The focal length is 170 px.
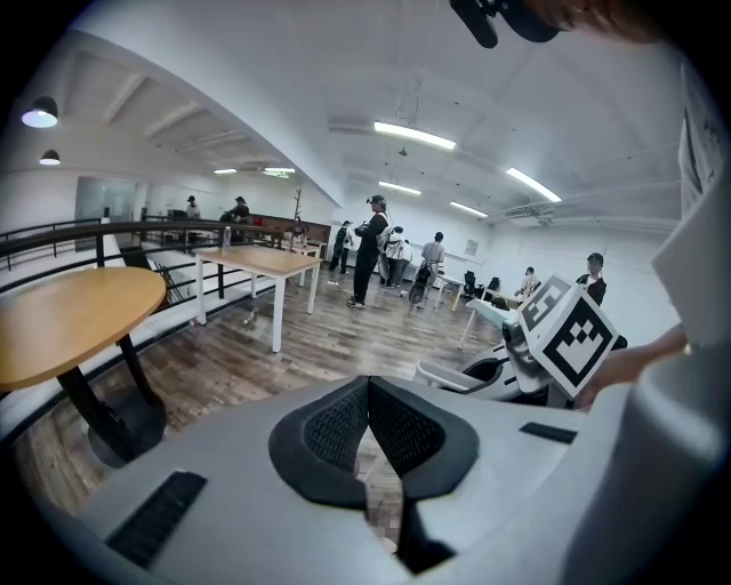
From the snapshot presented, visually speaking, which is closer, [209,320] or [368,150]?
[209,320]

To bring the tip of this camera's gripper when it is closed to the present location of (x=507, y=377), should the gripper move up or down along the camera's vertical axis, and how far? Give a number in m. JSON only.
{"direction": "down", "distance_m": 0.030}

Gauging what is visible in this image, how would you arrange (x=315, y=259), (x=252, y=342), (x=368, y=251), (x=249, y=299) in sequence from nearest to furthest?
(x=252, y=342) → (x=315, y=259) → (x=249, y=299) → (x=368, y=251)

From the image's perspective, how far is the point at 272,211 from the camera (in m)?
5.384

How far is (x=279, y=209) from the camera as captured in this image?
537.0 centimetres

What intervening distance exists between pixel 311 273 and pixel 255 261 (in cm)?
296.1

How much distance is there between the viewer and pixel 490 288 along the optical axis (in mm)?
4959

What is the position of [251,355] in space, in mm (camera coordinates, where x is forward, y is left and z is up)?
(1259, 960, -549)

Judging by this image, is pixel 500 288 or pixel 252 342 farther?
pixel 500 288

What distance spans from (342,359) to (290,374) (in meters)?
0.498

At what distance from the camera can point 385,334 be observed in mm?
2230

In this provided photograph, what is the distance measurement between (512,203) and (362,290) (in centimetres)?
505.6

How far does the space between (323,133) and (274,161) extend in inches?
109.56

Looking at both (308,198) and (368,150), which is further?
(308,198)

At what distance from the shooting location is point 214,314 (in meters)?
1.586

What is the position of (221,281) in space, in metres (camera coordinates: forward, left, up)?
(1.729, 1.740, 0.114)

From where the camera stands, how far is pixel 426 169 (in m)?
3.827

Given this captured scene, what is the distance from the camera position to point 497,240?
5.134 m

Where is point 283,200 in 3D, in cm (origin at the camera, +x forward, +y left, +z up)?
(528.1, 283.4, 315.0)

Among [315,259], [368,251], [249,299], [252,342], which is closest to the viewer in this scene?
[252,342]

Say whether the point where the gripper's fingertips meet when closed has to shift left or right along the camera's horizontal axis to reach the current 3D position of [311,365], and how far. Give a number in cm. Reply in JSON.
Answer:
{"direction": "left", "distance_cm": 47.3}

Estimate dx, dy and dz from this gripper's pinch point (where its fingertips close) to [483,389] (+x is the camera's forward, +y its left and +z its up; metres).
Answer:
(0.027, -0.108, -0.043)

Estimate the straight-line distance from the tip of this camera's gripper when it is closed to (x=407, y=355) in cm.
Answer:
193.3

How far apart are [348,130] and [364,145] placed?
59.6cm

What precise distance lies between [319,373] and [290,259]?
1.103m

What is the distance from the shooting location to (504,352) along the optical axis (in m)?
0.164

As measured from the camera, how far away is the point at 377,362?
64.05 inches
